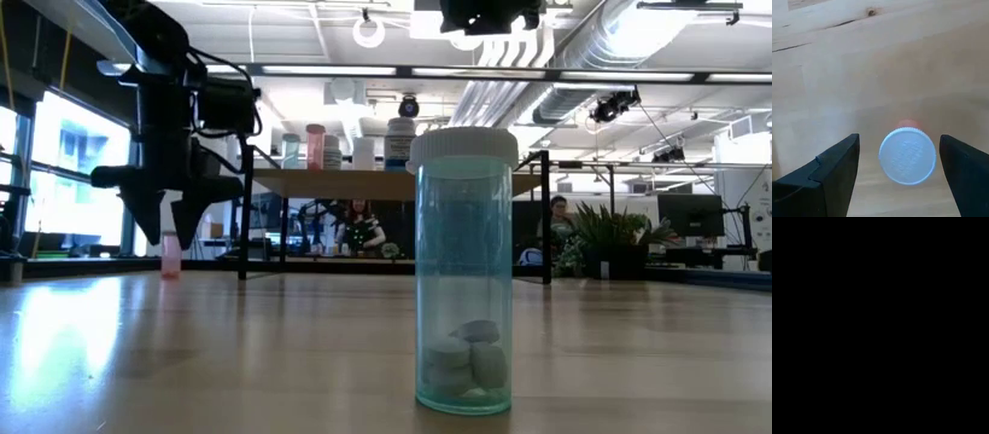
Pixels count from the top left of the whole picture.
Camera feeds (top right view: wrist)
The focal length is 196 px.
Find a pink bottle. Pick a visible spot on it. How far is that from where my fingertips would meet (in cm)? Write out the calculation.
Where the fingertips would meet: pixel (903, 144), depth ≈ 11.0 cm
Pink bottle: pixel (908, 156), depth ≈ 9.0 cm
Forward = object depth - fingertip depth = 9.0 - 11.0 = -2.0 cm
Right of the fingertips ≈ 0.0 cm
Down from the fingertips ≈ 0.2 cm
Distance = √(forward² + right² + down²) = √((-2.0)² + 0.0² + 0.2²) = 2.0 cm
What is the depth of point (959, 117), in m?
0.147
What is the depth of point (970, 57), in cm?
14.4
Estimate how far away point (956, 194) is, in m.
0.087
